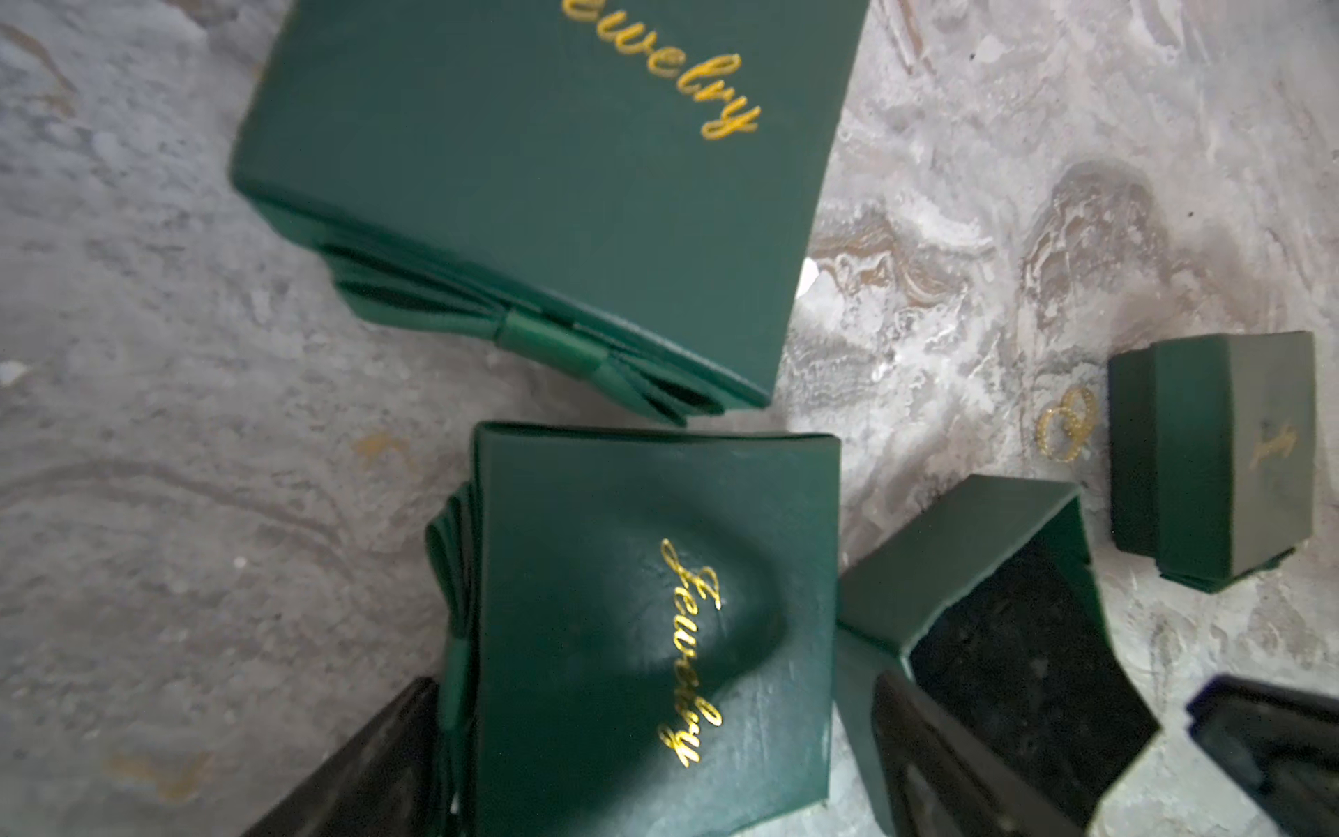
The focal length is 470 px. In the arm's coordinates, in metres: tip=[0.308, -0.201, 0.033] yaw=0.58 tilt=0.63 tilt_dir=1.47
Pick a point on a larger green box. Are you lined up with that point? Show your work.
Larger green box: pixel (546, 176)
Spot straight below the gripper: (657, 693)
Offset right in the picture ~ -0.026 m
Offset up in the picture ~ 0.084 m
Picture right, in the arm's axes = (cos(yaw), sin(yaw)) = (cos(0.58), sin(0.58)) = (0.836, 0.548)
Picture up, in the arm's axes = (-sin(yaw), cos(yaw)) = (-0.548, 0.836)
Move = offset right * picture right + offset up * picture up = -0.026 * (0.836, 0.548) + 0.084 * (-0.548, 0.836) = (-0.068, 0.056) m
Target = tip + move = (0.308, -0.201) + (-0.068, 0.056) = (0.240, -0.145) m
Distance to move = sqrt((-0.068)**2 + 0.056**2) = 0.088 m
Lined up (within 0.02 m)? 0.088 >= 0.02, so no
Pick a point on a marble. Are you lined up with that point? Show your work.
Marble: pixel (1081, 193)
Spot straight below the gripper: (657, 693)
Offset right in the picture ~ 0.191 m
Offset up in the picture ~ 0.138 m
Picture right, in the arm's axes = (cos(yaw), sin(yaw)) = (cos(0.58), sin(0.58)) = (0.836, 0.548)
Picture up, in the arm's axes = (-sin(yaw), cos(yaw)) = (-0.548, 0.836)
Move = offset right * picture right + offset up * picture up = 0.191 * (0.836, 0.548) + 0.138 * (-0.548, 0.836) = (0.084, 0.220) m
Target = tip + move = (0.308, -0.201) + (0.084, 0.220) = (0.392, 0.019) m
Distance to move = sqrt(0.084**2 + 0.220**2) = 0.235 m
Lined up (within 0.02 m)? 0.235 >= 0.02, so no
